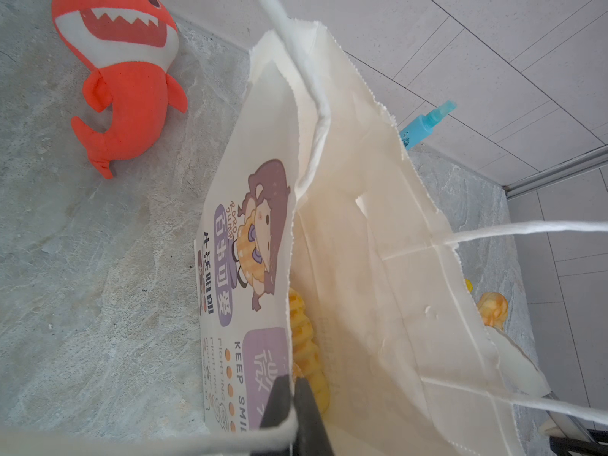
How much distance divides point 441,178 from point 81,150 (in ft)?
2.351

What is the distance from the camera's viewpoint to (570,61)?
1.689 feet

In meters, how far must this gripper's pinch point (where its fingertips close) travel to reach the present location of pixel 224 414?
0.117

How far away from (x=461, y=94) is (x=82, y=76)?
2.255 ft

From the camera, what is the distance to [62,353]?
9.29 inches

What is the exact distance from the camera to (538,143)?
0.677 meters

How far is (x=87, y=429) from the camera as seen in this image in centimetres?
22.9

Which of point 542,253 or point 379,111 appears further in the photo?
point 542,253

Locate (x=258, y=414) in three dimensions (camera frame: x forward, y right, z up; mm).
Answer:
(117, -22, -83)

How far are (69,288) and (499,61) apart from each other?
30.09 inches

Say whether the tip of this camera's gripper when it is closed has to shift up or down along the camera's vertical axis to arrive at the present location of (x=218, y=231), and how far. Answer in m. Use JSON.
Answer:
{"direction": "up", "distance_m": 0.052}

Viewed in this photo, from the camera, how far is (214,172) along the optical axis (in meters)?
0.370

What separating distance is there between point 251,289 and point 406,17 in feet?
1.792

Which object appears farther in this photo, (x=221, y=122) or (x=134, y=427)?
(x=221, y=122)

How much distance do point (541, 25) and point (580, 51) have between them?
0.097 metres

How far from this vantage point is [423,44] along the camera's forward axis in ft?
1.672

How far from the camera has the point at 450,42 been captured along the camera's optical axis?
0.503 m

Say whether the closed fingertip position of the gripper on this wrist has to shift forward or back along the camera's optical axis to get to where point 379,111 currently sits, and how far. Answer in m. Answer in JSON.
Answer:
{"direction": "forward", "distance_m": 0.068}

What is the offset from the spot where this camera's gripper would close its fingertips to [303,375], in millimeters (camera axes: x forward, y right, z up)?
(104, 6, -53)

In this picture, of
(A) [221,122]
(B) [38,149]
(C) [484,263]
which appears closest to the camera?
(B) [38,149]

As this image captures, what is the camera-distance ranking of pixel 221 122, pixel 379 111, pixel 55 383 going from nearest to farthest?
pixel 379 111 → pixel 55 383 → pixel 221 122

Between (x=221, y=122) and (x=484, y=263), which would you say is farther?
(x=484, y=263)

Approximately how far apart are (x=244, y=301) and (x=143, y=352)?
212 mm

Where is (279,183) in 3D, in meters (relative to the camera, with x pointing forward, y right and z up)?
(0.113, -0.011, 0.018)

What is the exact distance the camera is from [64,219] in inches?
10.55

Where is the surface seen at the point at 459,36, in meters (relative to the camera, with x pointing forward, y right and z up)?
(0.494, 0.279, 0.322)

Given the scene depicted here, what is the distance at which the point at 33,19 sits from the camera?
31.1cm
